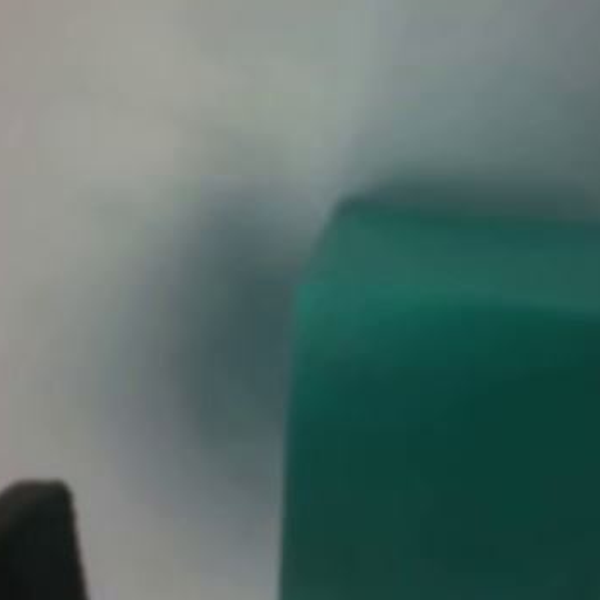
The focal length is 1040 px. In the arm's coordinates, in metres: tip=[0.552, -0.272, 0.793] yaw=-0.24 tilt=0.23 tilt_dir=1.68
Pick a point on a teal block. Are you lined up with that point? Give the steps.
Teal block: at (477, 429)
Where the gripper would land: (417, 518)
Gap right in the picture ~ 0.007 m
Gap up in the picture ~ 0.014 m
Picture right, in the arm's axes = (cos(yaw), sin(yaw)) = (cos(-0.24), sin(-0.24)) = (0.971, -0.238)
Picture up, in the arm's axes = (-sin(yaw), cos(yaw)) = (0.238, 0.971)
Move = gap right * picture right + gap up * picture up = 0.007 * (0.971, -0.238) + 0.014 * (0.238, 0.971) = (0.010, 0.012) m
Target = tip + move = (0.552, -0.272) + (0.010, 0.012) = (0.562, -0.260) m
Length of the move = sqrt(0.010**2 + 0.012**2) = 0.016 m
Lined up (within 0.02 m)? 0.016 < 0.02, so yes
